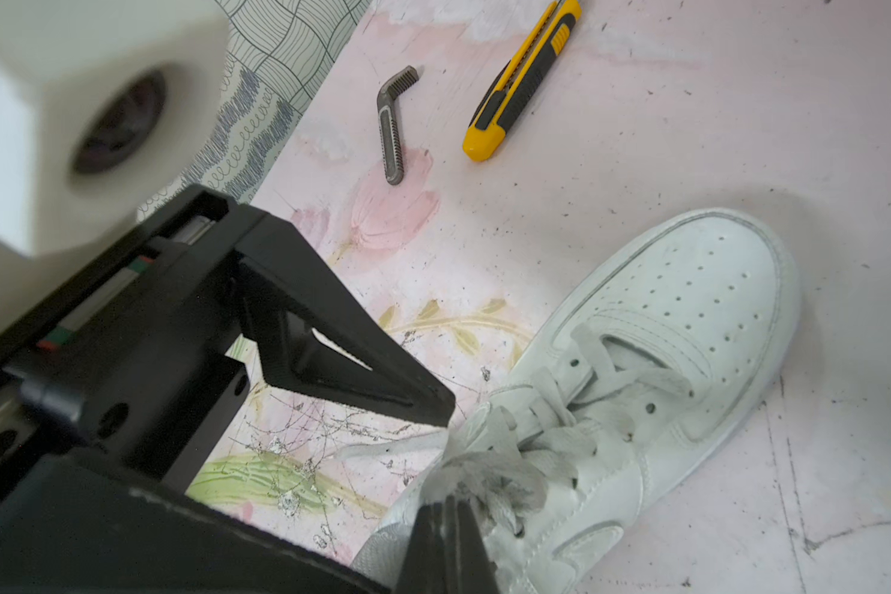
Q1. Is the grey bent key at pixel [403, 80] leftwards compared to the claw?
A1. Yes

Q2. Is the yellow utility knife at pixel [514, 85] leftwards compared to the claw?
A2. No

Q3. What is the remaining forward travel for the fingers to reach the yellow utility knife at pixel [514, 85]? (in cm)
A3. Around 28.7 cm to go.

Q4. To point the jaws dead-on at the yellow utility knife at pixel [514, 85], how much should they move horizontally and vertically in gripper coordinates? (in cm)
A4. Move the gripper 5.6 cm right and 8.3 cm up.

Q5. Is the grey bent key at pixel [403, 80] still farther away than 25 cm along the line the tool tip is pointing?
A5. Yes

